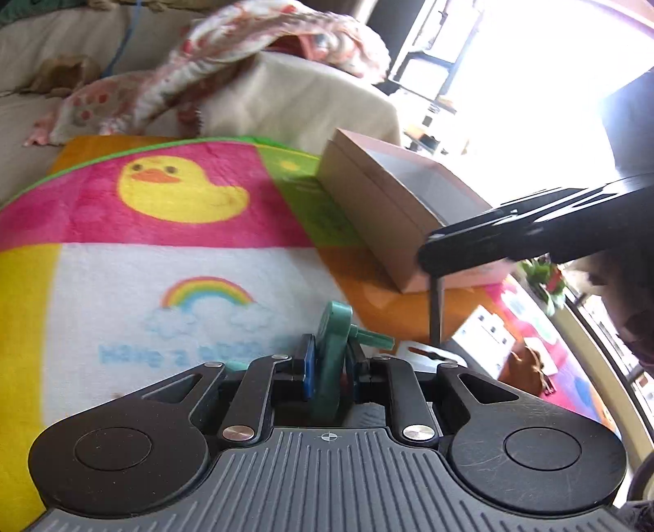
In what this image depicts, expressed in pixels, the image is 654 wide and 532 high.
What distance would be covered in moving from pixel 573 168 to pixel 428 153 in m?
1.20

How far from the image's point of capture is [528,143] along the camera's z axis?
1.90m

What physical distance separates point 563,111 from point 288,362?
266.8 cm

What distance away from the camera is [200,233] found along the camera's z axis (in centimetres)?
20.4

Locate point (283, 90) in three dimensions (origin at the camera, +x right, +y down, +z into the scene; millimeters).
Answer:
(-58, -242, 359)

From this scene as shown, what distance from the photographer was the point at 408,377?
86 mm

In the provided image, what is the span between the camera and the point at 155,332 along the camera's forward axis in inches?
5.25

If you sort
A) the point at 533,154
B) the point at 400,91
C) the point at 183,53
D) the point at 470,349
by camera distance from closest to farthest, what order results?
the point at 470,349
the point at 183,53
the point at 533,154
the point at 400,91

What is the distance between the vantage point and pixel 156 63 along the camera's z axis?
636mm

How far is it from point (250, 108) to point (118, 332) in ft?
1.09

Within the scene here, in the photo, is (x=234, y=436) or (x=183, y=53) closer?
(x=234, y=436)

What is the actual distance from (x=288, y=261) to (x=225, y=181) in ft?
0.39

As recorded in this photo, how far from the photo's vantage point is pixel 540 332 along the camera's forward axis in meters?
0.30

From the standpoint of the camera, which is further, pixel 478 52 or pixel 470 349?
pixel 478 52

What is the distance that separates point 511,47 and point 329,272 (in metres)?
2.80

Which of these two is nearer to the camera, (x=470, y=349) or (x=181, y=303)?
(x=181, y=303)

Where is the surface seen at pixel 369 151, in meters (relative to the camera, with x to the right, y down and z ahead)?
(0.052, -0.148, 0.359)

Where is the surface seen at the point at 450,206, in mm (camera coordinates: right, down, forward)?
(180, -93, 415)

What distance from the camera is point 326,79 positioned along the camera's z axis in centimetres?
37.6

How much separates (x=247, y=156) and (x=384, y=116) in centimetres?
25.0

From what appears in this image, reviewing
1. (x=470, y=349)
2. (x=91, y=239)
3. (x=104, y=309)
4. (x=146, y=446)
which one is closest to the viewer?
(x=146, y=446)

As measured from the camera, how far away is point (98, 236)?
158mm

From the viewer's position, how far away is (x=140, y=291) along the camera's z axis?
5.74 inches
